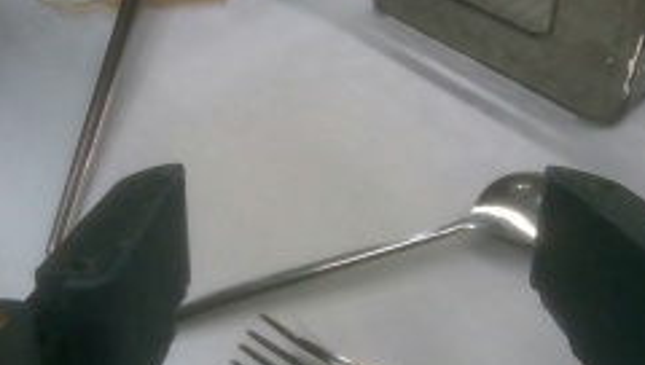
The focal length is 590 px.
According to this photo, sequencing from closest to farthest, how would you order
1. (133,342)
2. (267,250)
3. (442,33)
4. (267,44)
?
(133,342)
(267,250)
(442,33)
(267,44)

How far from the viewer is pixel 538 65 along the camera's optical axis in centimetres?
25.6

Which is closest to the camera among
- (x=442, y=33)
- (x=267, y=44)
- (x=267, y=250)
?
(x=267, y=250)

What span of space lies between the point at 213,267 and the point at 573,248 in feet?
0.538

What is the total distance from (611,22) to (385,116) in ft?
0.329

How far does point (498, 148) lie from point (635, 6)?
75 mm

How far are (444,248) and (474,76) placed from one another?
0.102 m

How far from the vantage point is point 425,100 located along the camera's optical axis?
277mm

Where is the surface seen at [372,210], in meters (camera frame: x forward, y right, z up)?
(0.238, 0.020, -0.011)

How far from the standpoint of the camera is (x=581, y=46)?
23.3cm

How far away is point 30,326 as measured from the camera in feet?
0.213

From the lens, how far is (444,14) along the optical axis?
0.286 m

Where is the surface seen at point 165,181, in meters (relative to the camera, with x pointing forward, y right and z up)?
(0.093, -0.025, 0.000)

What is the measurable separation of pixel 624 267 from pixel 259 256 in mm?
168

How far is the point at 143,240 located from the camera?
0.260ft

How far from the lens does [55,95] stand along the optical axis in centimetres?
31.5

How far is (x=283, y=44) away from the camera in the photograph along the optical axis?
32.1cm

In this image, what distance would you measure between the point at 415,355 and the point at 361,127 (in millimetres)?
112

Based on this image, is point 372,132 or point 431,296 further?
point 372,132

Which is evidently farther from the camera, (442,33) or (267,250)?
(442,33)

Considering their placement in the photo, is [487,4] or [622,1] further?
[487,4]

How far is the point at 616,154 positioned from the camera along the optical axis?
0.242 metres

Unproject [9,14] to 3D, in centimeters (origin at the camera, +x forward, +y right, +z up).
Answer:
(37.8, -20.8, 11.2)
